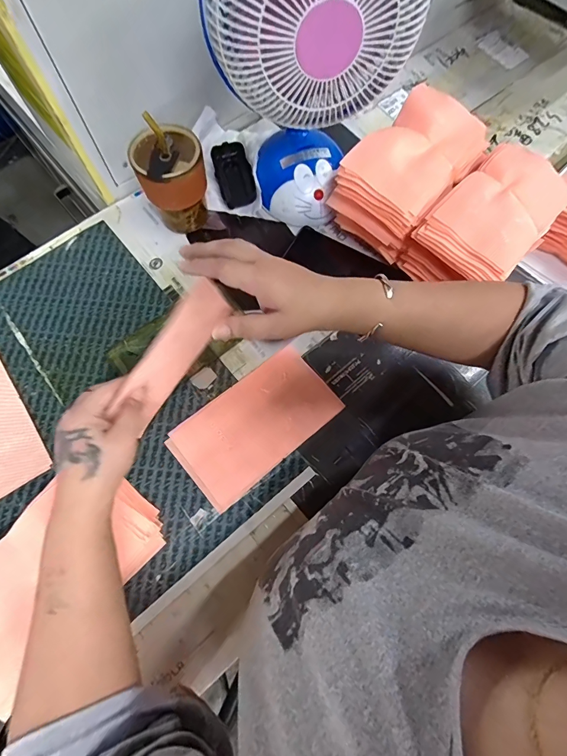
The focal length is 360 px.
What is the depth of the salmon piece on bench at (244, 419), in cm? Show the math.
Endpoints: (190, 478), (314, 371)
True size: about 20.0 cm
Size in pixels = sqrt((314 - 190)^2 + (478 - 371)^2) = 164 px
Distance from the camera = focal length * true size / size in pixels = 360 * 20.0 / 164 = 43.9 cm
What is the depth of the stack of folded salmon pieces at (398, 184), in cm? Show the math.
Endpoints: (458, 101), (348, 233)
True size: about 23.0 cm
Size in pixels = sqrt((458 - 348)^2 + (233 - 101)^2) = 172 px
Distance from the camera = focal length * true size / size in pixels = 360 * 23.0 / 172 = 48.1 cm
